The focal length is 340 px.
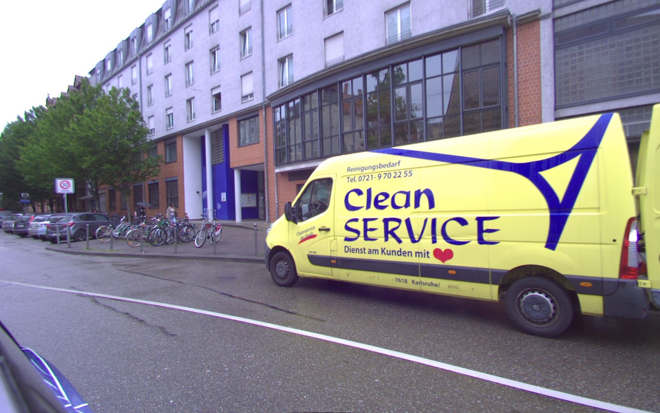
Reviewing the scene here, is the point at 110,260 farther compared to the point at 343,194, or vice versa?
the point at 110,260

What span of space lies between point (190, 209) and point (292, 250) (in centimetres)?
2431

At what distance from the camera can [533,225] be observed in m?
3.92

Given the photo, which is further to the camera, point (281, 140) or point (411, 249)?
point (281, 140)

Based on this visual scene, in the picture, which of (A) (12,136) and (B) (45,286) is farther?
(A) (12,136)

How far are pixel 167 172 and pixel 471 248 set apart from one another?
1166 inches

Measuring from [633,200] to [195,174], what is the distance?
95.2 feet

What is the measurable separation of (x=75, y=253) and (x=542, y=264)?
1501 centimetres

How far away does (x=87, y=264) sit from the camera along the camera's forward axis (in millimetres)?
10656

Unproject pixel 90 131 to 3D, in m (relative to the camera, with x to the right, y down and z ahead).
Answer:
(-16.73, -5.15, 24.51)

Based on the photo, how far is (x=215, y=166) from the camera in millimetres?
25875

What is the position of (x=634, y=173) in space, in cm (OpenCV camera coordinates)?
(308, -31, 341)

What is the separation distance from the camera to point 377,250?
5223mm

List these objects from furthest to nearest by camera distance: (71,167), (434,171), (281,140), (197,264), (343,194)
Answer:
(71,167), (281,140), (197,264), (343,194), (434,171)

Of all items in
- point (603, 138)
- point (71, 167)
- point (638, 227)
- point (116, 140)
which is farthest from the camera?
point (71, 167)

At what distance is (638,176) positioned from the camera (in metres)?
3.39

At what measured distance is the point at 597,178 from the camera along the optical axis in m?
3.58

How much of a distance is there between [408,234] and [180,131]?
27.0 meters

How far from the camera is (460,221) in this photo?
14.6 feet

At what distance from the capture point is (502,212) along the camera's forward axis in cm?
414

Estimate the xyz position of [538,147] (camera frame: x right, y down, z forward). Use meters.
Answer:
(2.48, -0.66, 3.97)

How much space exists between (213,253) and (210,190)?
50.2 feet

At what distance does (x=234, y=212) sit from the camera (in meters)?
24.7
